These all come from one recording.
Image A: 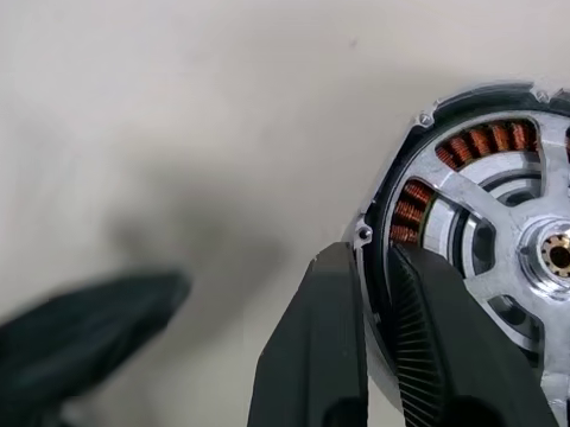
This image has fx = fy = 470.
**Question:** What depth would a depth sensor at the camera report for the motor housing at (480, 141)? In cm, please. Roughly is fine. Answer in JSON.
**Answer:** {"result_cm": 11}

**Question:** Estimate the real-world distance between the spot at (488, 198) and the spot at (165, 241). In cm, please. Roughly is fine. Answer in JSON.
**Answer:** {"result_cm": 15}

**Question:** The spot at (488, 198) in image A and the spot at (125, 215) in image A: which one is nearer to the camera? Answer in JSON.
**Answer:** {"result": "spot at (488, 198) in image A"}

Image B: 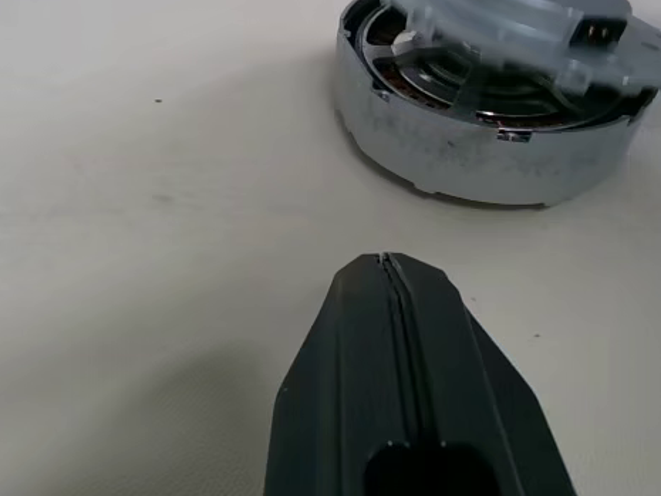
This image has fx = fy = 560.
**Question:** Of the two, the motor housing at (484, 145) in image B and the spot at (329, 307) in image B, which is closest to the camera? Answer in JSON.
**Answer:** {"result": "spot at (329, 307) in image B"}

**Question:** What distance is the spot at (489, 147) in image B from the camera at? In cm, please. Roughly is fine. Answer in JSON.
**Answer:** {"result_cm": 14}

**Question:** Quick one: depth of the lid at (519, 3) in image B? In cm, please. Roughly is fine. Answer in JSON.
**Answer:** {"result_cm": 13}

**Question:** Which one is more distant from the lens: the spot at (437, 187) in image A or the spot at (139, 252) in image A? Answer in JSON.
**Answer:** {"result": "spot at (139, 252) in image A"}

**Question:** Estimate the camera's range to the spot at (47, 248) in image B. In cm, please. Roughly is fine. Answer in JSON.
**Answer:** {"result_cm": 14}

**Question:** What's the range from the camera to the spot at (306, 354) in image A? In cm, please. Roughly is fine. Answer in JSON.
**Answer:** {"result_cm": 6}

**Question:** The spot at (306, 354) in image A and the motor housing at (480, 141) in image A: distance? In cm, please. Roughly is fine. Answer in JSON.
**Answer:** {"result_cm": 7}

